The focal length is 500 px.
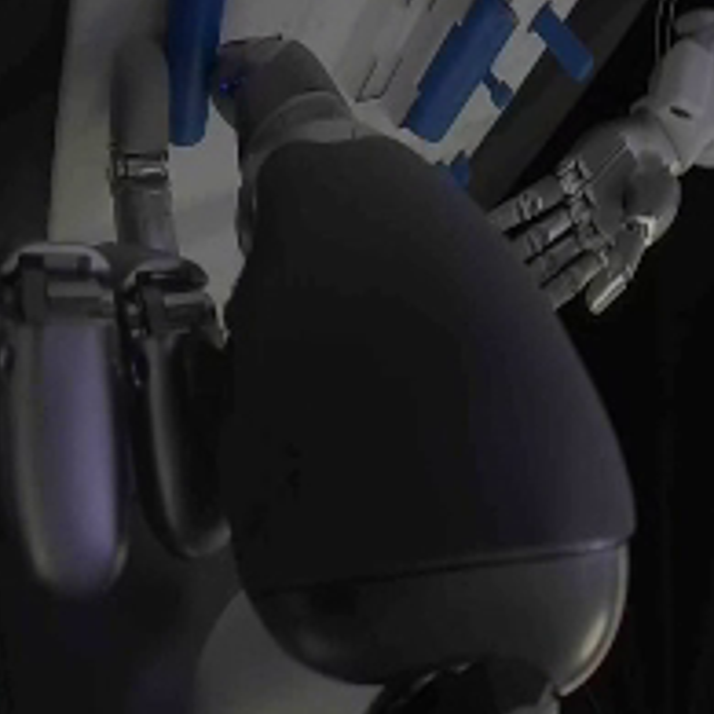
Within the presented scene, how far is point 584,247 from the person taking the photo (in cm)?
39.8

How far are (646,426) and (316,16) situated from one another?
3.216ft

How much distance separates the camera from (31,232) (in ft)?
0.422

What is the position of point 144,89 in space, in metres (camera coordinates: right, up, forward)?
(-0.050, 0.051, 0.103)

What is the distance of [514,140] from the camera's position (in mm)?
529

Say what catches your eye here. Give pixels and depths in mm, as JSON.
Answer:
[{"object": "small blue peg", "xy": [199, 23], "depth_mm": 93}]

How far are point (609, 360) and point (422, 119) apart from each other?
885mm

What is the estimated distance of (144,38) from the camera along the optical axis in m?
0.103

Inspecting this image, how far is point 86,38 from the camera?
3.58 inches

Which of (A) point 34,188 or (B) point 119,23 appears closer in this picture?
(B) point 119,23

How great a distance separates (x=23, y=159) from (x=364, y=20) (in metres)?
0.123

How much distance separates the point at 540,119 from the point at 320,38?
0.483 m

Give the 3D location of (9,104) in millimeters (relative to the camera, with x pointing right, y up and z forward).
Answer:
(-84, 46, 92)

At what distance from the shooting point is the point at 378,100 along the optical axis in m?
0.190

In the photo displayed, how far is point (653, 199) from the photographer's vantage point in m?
0.354

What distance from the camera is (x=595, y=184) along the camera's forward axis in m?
0.385

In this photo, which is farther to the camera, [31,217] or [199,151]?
[199,151]

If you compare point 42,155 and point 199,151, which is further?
point 199,151
